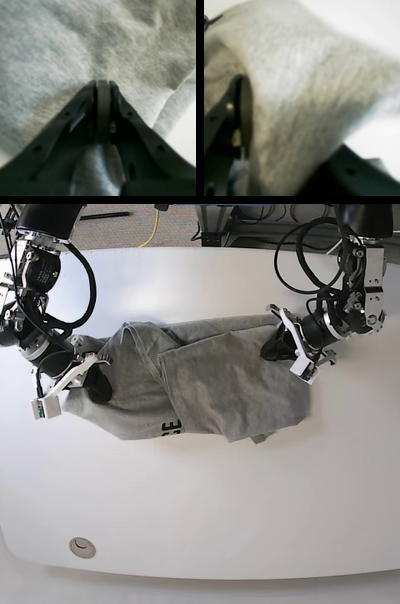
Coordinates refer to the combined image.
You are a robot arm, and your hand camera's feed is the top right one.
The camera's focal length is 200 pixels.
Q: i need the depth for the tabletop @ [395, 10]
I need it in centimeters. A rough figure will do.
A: Around 23 centimeters.
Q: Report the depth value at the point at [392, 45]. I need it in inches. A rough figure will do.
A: 9 inches from the camera.
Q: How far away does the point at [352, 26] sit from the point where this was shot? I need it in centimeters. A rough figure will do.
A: The point at [352, 26] sits about 24 centimeters away.
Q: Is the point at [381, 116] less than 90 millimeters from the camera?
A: no
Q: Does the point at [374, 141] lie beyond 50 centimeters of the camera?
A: no
